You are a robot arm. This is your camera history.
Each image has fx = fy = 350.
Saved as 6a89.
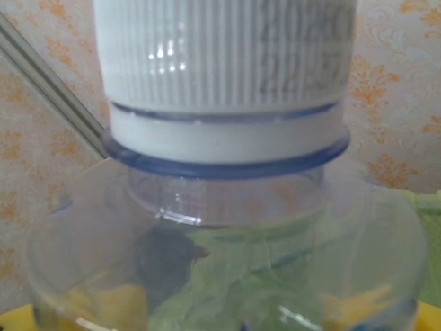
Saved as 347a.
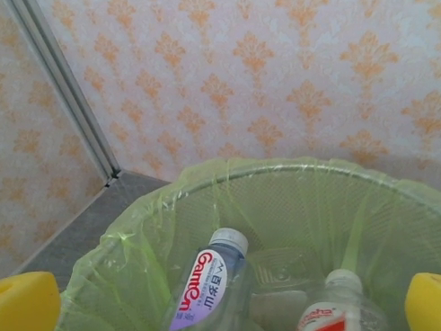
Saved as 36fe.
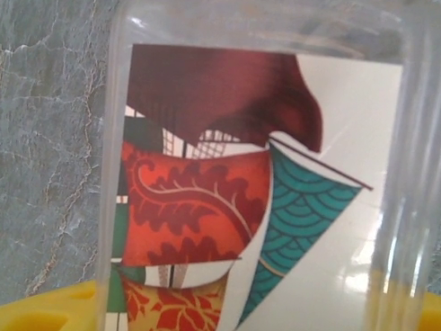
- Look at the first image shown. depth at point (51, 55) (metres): 0.555
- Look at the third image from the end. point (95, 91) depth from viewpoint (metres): 0.576
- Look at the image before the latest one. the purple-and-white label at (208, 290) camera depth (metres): 0.242
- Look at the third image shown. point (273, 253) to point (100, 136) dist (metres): 0.097
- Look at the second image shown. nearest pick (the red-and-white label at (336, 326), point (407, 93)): red-and-white label at (336, 326)
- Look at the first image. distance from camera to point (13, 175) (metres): 0.577
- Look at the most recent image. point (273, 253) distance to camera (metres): 0.053
